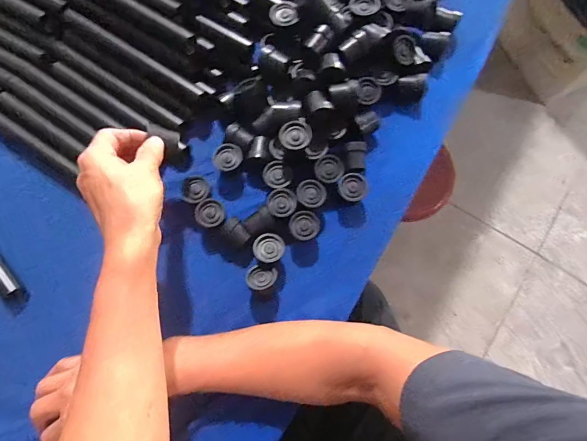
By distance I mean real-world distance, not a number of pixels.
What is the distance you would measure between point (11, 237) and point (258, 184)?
0.317 meters

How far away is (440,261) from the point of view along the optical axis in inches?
44.95

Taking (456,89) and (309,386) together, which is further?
(456,89)

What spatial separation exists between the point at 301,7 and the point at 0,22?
412mm

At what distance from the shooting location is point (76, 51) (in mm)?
449

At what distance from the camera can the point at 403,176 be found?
46.3 centimetres

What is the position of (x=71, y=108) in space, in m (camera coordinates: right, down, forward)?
(-0.297, -0.148, 0.441)

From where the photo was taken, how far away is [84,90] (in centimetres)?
44.6

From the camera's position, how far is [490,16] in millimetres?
527

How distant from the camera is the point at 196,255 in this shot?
42.4cm

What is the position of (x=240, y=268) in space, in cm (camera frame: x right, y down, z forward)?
(-6.7, 6.0, 41.6)

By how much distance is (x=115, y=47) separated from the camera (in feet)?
1.452

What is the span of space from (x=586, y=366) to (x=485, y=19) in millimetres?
1115

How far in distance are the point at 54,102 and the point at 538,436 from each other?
1.962 feet

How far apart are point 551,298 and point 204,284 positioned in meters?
1.203

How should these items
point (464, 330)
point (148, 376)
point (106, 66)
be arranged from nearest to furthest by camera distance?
point (148, 376) → point (106, 66) → point (464, 330)

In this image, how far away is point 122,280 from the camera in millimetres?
267

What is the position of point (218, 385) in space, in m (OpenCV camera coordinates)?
(-0.078, 0.170, 0.335)

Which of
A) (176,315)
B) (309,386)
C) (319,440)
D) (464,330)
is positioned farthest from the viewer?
(464,330)

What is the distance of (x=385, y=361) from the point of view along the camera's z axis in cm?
30.9

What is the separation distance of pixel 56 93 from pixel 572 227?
1466 mm

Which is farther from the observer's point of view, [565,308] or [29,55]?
[565,308]

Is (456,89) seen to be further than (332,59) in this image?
Yes
